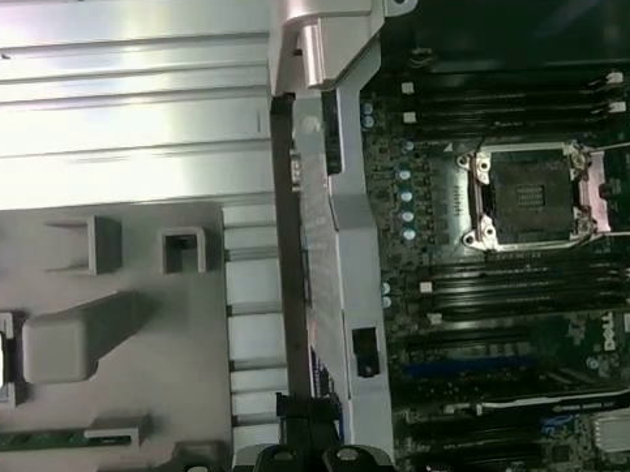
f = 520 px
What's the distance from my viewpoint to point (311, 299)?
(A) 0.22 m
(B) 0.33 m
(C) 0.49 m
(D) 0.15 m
B
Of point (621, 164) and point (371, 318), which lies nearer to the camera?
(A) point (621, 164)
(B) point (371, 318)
B
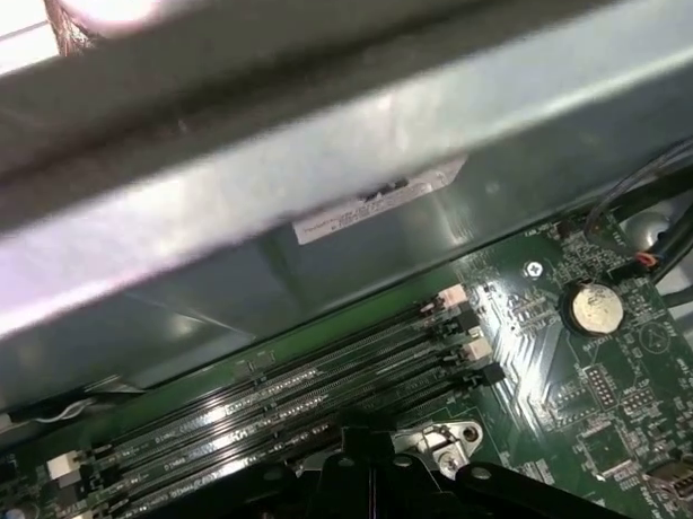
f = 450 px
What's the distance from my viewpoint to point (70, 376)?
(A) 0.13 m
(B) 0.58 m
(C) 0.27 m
A
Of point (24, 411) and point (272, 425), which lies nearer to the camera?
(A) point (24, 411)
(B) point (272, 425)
A
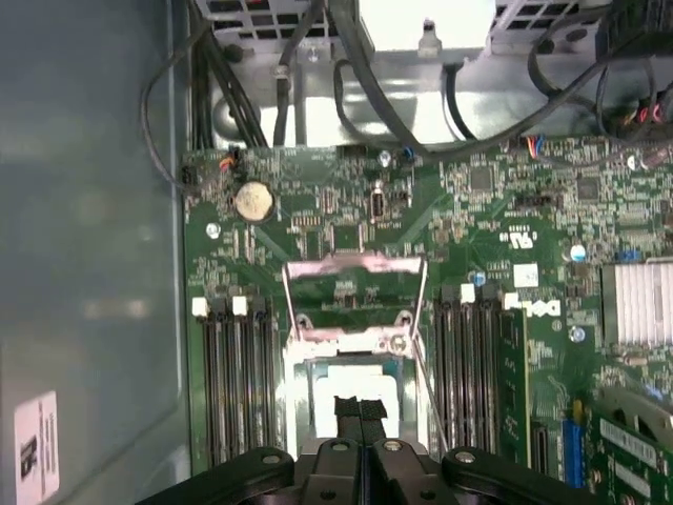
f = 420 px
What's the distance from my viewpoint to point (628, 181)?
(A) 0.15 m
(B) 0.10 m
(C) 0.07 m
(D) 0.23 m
D
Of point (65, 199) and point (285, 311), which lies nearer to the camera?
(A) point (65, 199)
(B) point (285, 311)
A
